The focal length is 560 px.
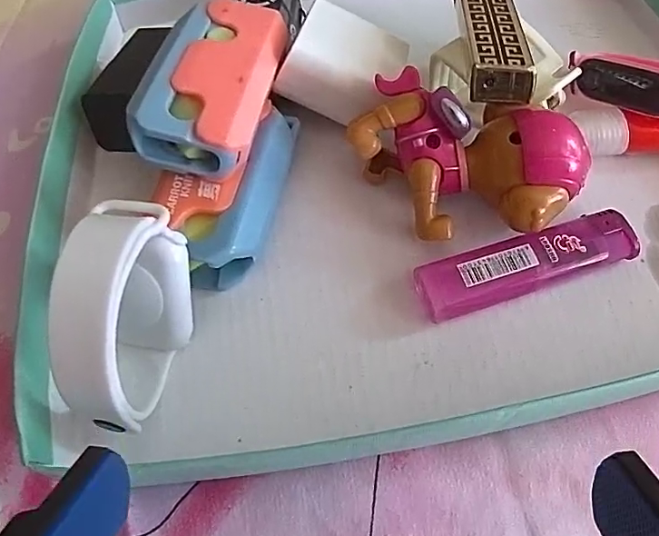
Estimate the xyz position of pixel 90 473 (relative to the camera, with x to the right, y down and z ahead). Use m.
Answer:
(-0.045, 0.038, 0.093)

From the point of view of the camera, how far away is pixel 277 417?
15.9cm

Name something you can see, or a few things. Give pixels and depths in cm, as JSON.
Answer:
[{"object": "tray", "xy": [434, 431], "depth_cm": 13.7}]

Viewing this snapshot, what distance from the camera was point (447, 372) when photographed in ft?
0.539

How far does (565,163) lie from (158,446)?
15.1cm

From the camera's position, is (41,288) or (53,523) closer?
(53,523)

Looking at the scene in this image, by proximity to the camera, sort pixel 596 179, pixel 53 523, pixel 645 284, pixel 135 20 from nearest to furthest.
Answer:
pixel 53 523
pixel 645 284
pixel 596 179
pixel 135 20

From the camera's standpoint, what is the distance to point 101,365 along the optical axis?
12.6 centimetres

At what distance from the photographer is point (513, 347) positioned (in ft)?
0.548

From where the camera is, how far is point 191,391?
0.535ft

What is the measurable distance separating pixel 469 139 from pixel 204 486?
13.7 centimetres

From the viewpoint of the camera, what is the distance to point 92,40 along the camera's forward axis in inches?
8.87

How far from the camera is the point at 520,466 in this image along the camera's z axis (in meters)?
0.149

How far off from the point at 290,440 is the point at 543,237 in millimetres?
103

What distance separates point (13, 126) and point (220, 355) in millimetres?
164

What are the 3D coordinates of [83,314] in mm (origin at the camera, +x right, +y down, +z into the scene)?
(-59, 11, 125)

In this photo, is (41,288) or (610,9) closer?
(41,288)

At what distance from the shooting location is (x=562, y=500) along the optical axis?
5.61 inches
